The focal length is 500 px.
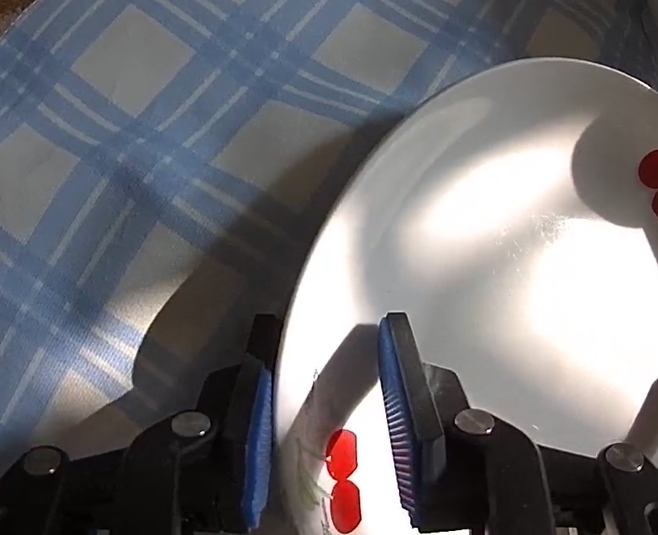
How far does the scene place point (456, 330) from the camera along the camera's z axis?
142 mm

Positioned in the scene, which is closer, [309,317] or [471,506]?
[471,506]

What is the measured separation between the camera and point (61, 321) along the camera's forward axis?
0.393 feet

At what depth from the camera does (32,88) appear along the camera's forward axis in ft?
0.412

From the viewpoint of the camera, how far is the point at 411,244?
0.134m

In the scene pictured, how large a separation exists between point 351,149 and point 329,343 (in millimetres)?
57

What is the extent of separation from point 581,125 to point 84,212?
0.502 feet

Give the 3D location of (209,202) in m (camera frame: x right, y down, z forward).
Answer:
(-0.032, -0.017, 0.130)

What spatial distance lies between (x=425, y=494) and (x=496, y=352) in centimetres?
7.9

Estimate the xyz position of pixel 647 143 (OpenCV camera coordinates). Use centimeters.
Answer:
(11.2, -4.0, 14.5)

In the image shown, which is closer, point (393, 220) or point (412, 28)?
point (393, 220)

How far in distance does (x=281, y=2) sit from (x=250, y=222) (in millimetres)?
76

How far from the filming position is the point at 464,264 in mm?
143

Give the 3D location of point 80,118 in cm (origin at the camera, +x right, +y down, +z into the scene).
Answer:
(-7.3, -4.2, 12.8)

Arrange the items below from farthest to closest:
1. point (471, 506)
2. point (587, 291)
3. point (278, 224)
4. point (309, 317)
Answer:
1. point (587, 291)
2. point (278, 224)
3. point (309, 317)
4. point (471, 506)

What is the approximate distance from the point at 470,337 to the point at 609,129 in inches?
3.30

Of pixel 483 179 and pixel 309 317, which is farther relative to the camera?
pixel 483 179

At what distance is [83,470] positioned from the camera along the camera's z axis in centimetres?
7.4

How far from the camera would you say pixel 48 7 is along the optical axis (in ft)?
0.422

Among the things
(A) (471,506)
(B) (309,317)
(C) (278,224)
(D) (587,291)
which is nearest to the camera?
(A) (471,506)

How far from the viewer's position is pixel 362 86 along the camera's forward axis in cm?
14.5

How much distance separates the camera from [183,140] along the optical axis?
13.3cm

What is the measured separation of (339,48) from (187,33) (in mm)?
49
